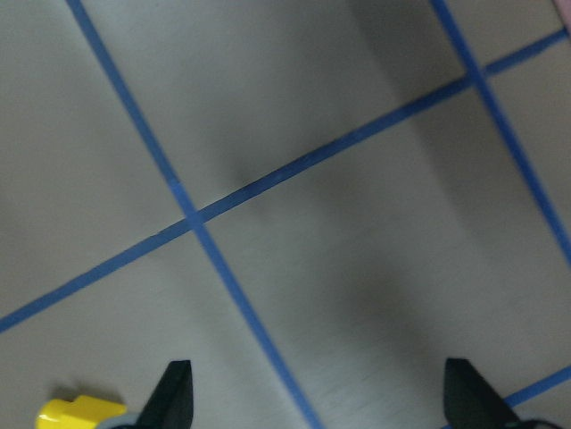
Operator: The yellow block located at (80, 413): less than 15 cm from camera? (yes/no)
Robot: no
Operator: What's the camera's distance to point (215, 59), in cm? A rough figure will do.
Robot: The camera is 29 cm from point (215, 59).
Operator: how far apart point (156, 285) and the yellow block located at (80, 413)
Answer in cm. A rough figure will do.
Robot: Just about 11 cm.
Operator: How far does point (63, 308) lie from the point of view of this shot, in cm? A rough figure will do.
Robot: Close to 32 cm.
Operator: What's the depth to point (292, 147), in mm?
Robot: Estimated at 300 mm.
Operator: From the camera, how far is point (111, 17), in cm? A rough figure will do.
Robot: That's 29 cm.
